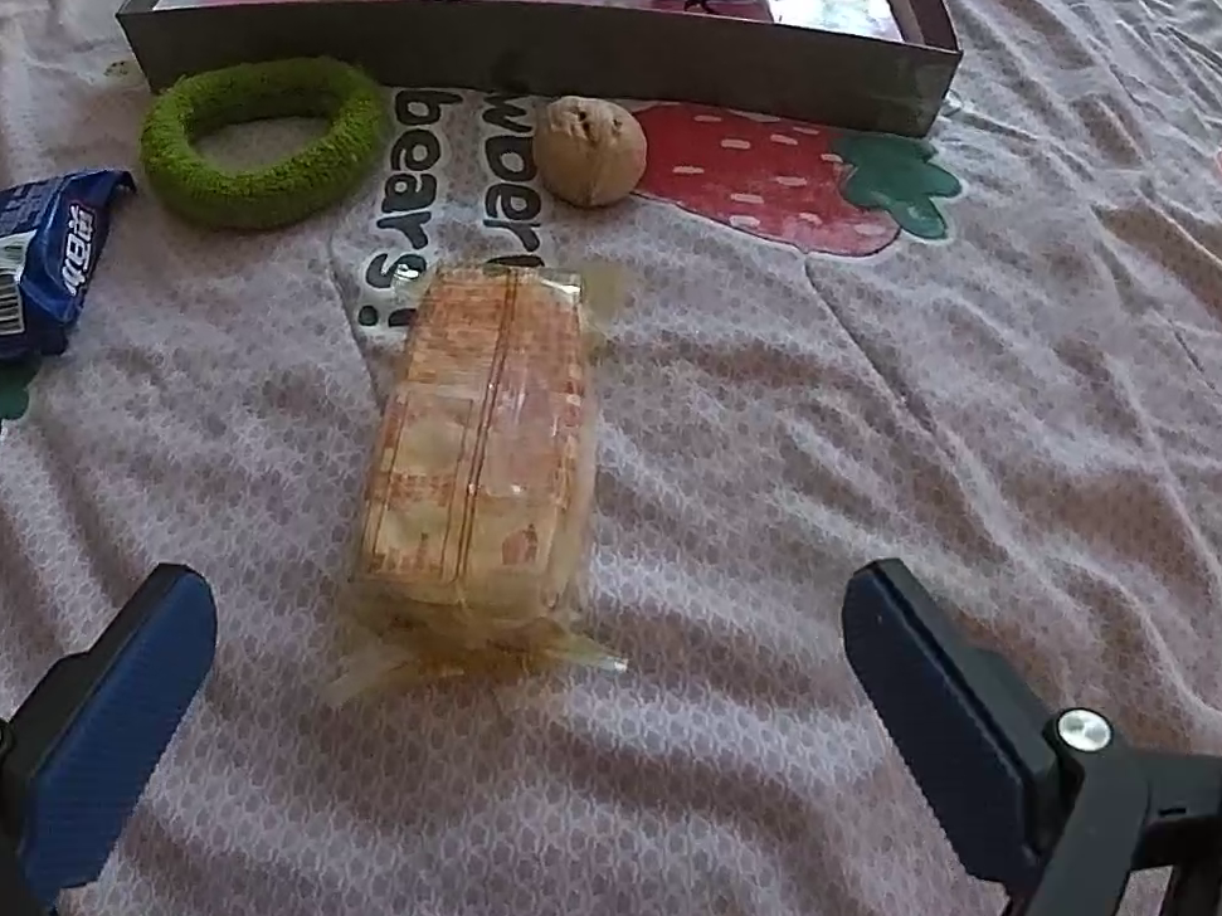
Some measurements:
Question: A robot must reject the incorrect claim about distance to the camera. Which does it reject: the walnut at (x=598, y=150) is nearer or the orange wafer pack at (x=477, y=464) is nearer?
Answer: the walnut is nearer

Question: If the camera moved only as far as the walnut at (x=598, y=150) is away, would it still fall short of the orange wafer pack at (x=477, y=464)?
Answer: no

